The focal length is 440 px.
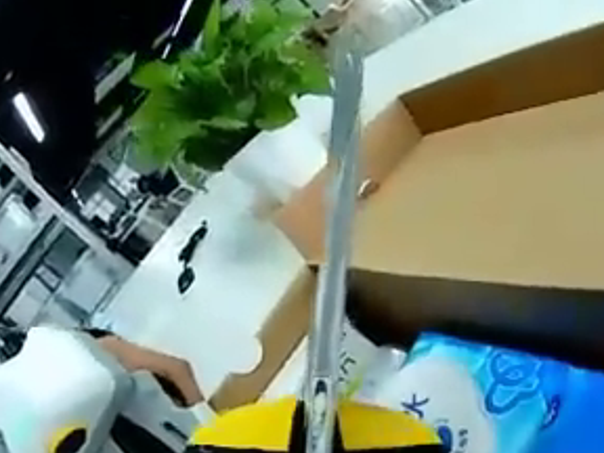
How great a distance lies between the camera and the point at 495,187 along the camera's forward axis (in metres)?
0.22

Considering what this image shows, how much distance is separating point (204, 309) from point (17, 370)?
52.2 centimetres

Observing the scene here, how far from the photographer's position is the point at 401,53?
35.87 inches

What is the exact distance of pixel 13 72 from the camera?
309.6 centimetres

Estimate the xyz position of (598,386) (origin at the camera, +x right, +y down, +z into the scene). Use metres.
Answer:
(0.107, 0.060, 0.126)

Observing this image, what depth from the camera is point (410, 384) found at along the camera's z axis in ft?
0.64

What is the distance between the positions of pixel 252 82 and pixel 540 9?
0.44m

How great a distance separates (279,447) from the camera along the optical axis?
3.42 inches

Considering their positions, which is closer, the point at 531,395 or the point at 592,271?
the point at 592,271

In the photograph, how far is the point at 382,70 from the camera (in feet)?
3.06

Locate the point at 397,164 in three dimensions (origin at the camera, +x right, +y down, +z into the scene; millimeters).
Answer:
(75, -48, 338)

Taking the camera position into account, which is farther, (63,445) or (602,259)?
(63,445)

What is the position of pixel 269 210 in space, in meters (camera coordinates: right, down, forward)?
(-0.060, -0.029, 0.825)

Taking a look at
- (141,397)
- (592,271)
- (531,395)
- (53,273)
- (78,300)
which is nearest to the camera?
(592,271)

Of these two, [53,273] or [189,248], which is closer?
[189,248]

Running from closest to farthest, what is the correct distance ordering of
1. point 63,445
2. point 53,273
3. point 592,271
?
point 592,271 → point 63,445 → point 53,273

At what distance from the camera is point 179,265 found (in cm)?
110.6

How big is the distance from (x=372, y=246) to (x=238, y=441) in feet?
0.60

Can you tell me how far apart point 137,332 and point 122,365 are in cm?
81.1

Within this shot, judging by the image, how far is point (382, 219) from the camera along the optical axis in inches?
10.91

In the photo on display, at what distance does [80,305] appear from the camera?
2.36 metres

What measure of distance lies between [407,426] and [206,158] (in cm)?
61.8

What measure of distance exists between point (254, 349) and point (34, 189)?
2.25m
